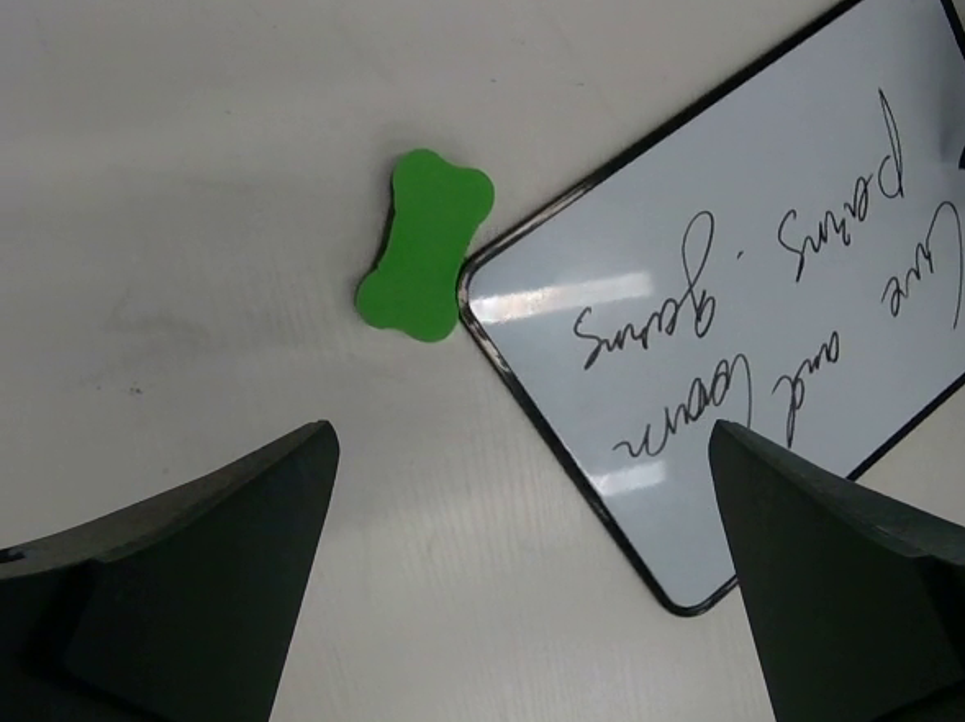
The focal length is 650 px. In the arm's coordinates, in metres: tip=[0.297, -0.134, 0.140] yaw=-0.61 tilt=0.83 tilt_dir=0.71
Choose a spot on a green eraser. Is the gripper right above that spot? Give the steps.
Green eraser: at (443, 200)
Spot straight below the gripper: (446, 376)
Error right in the picture ~ -0.002 m
Error up in the picture ~ 0.072 m
Picture right, in the arm's axes = (cos(yaw), sin(yaw)) = (cos(-0.61), sin(-0.61)) = (0.820, -0.573)
Picture up, in the arm's axes = (-sin(yaw), cos(yaw)) = (0.573, 0.820)
Move = error right * picture right + error up * picture up = -0.002 * (0.820, -0.573) + 0.072 * (0.573, 0.820) = (0.040, 0.060) m
New position = tip + move = (0.297, -0.134) + (0.040, 0.060) = (0.337, -0.074) m
Distance to move = sqrt(0.040**2 + 0.060**2) = 0.072 m
Lined up (within 0.02 m)? 0.072 >= 0.02, so no
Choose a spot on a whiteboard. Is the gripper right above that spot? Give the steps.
Whiteboard: at (788, 266)
Spot straight below the gripper: (446, 376)
Error right in the picture ~ 0.167 m
Error up in the picture ~ 0.048 m
Picture right, in the arm's axes = (cos(yaw), sin(yaw)) = (cos(-0.61), sin(-0.61)) = (0.820, -0.573)
Picture up, in the arm's axes = (-sin(yaw), cos(yaw)) = (0.573, 0.820)
Move = error right * picture right + error up * picture up = 0.167 * (0.820, -0.573) + 0.048 * (0.573, 0.820) = (0.164, -0.056) m
New position = tip + move = (0.297, -0.134) + (0.164, -0.056) = (0.461, -0.190) m
Distance to move = sqrt(0.164**2 + (-0.056)**2) = 0.173 m
Lined up (within 0.02 m)? 0.173 >= 0.02, so no
